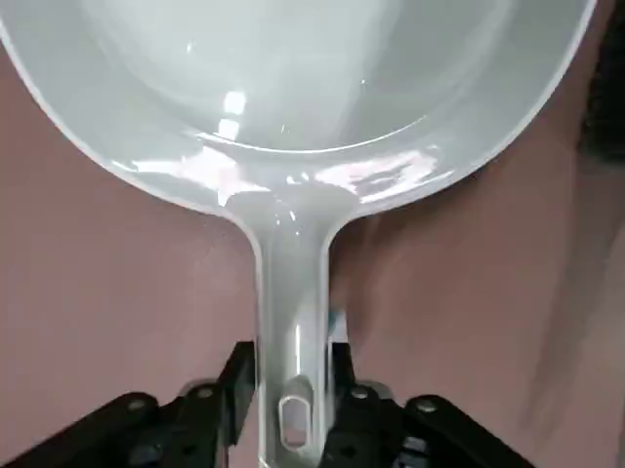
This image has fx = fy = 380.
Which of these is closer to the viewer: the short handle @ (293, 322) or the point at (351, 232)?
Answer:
Should be the short handle @ (293, 322).
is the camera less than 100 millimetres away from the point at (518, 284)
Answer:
Nope.
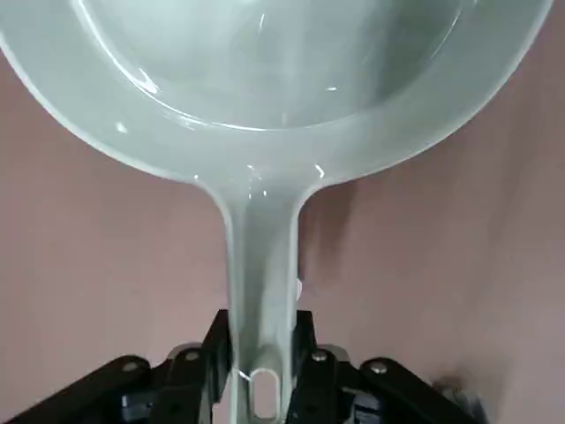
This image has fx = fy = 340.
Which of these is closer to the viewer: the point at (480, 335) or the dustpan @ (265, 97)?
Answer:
Should be the dustpan @ (265, 97).
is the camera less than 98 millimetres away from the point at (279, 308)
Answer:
Nope.
